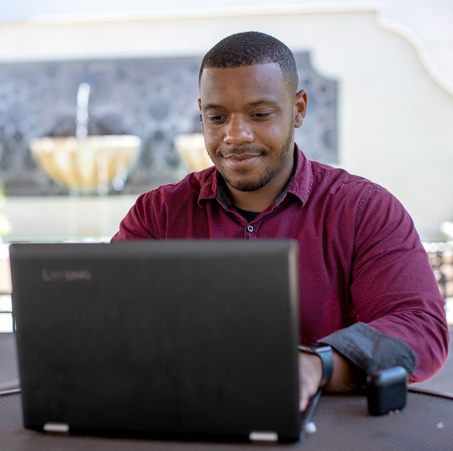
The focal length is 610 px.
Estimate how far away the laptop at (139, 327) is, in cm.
73.2
